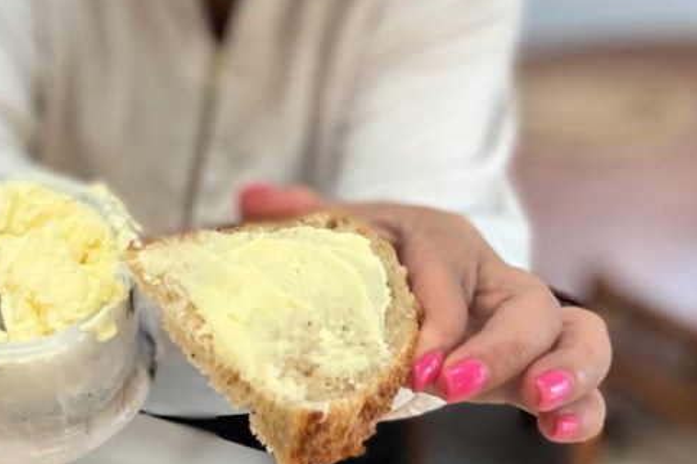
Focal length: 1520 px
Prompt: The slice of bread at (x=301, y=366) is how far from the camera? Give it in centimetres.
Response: 46.2

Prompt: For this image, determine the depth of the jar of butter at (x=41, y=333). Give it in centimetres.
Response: 45.8

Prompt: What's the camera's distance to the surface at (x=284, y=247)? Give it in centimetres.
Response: 48.3

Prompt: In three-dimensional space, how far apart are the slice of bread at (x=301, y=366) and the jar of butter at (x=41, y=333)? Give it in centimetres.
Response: 8.0

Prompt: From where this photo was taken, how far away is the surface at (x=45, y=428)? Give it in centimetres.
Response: 47.3

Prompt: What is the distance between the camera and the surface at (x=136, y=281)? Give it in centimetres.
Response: 47.1

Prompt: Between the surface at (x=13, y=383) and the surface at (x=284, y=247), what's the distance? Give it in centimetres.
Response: 9.7

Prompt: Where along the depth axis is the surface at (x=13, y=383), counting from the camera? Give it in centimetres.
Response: 45.6

